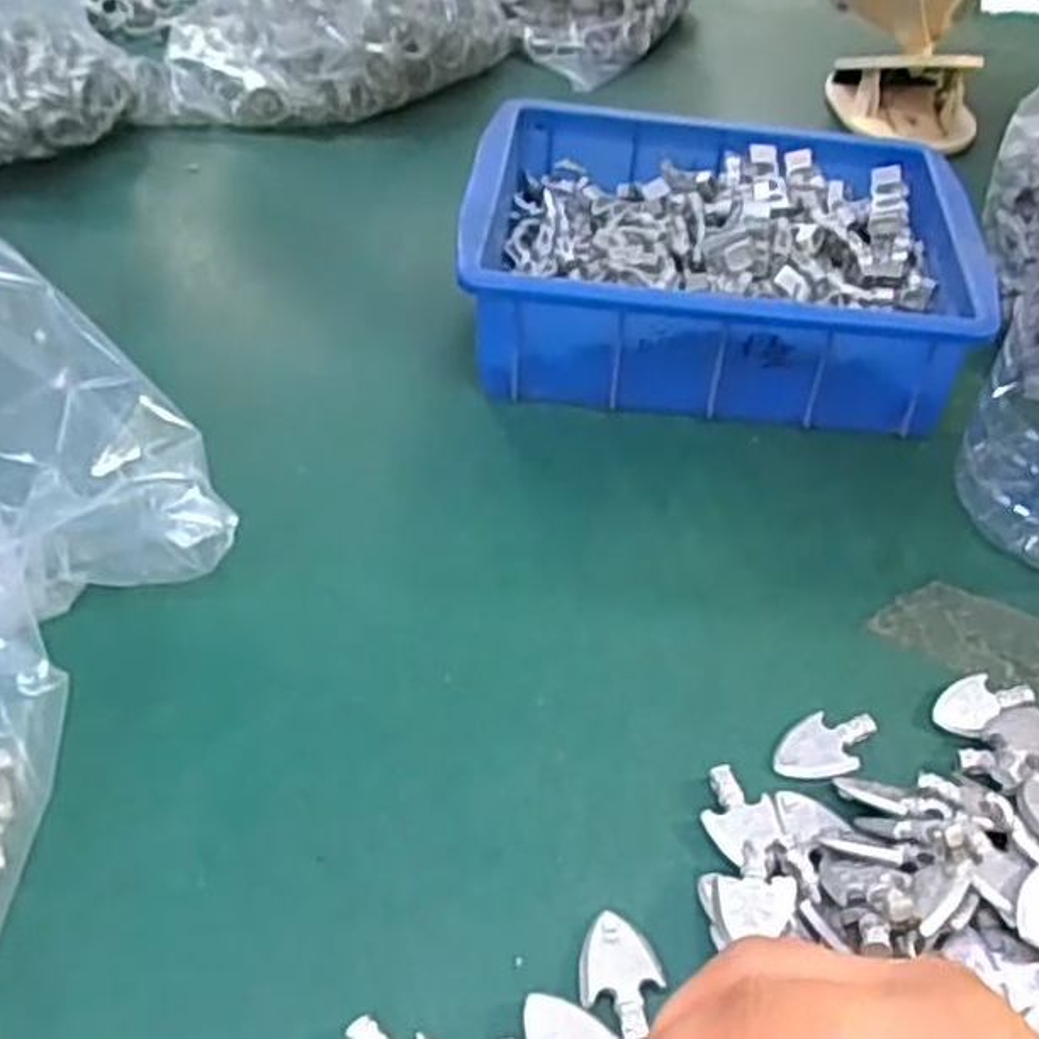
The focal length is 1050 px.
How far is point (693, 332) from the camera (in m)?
0.502
